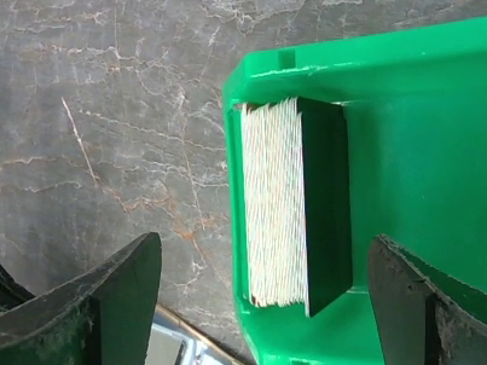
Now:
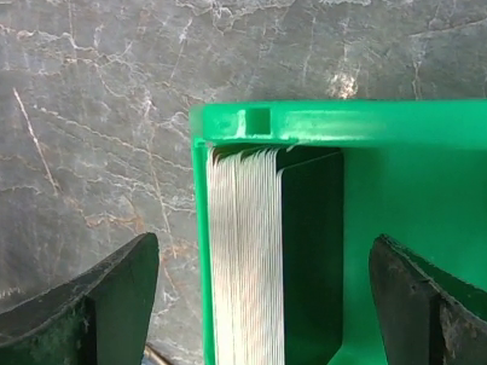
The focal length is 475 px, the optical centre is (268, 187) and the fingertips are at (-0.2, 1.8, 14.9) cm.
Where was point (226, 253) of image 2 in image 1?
[258, 189]
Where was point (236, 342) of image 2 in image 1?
[266, 262]
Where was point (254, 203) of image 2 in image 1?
[280, 141]
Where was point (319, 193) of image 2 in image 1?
[329, 143]
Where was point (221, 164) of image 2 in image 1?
[253, 114]
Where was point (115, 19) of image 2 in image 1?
[154, 32]
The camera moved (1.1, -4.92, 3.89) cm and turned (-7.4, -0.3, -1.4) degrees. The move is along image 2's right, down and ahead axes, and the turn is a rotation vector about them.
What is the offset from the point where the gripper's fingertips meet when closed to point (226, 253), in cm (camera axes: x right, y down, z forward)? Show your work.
Same point in image 1: (258, 189)
Lens distortion: small
Corrected for the turn = (258, 189) rotated by (7.4, 0.3, 1.4) degrees = (261, 127)
Parallax in y = 127 - 253 = -126 px
Pixels from centre = 127 - 187 = -60 px
Depth = (focal length × move down - pixels from centre × move ahead) / parallax = (475 × (-4.92) - (-60) × 3.89) / (-126) = (-2337 - (-233.4)) / (-126) = -2103.6 / (-126) = 16.7 cm
Right of the camera = (x - centre x) × depth / focal length = (226 - 268) × 16.7 / 475 = -1.5 cm
Down from the camera = (y - centre y) × depth / focal length = (253 - 187) × 16.7 / 475 = 2.3 cm
Offset = (right, down, depth) - fingertips = (-1.5, 2.3, 16.7) - (-0.2, 1.8, 14.9) = (-1.3, 0.5, 1.8) cm
Between the fingers? maybe
